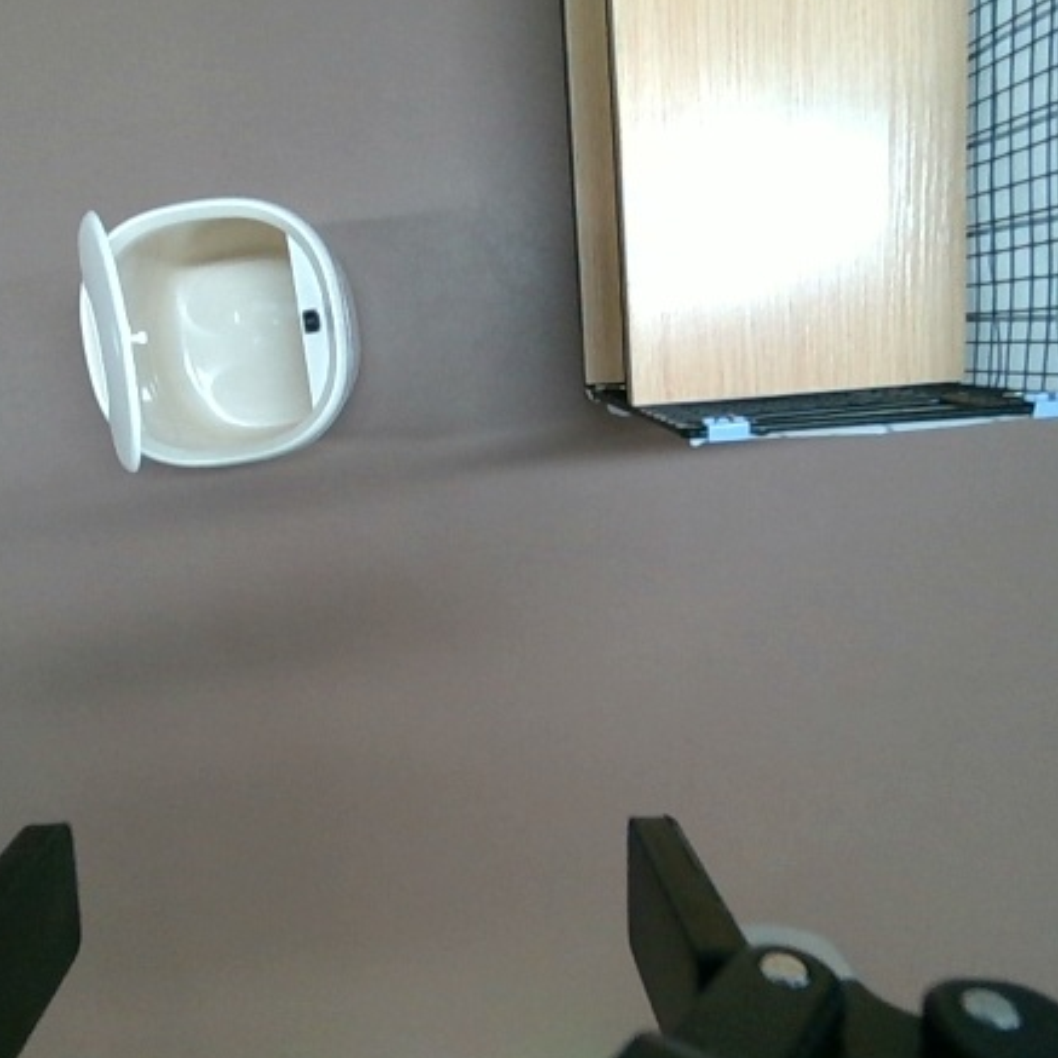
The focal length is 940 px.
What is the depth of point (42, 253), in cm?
59.0
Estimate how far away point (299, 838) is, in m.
0.65
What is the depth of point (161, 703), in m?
0.64
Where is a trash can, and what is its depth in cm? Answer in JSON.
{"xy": [226, 340], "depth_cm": 59.3}
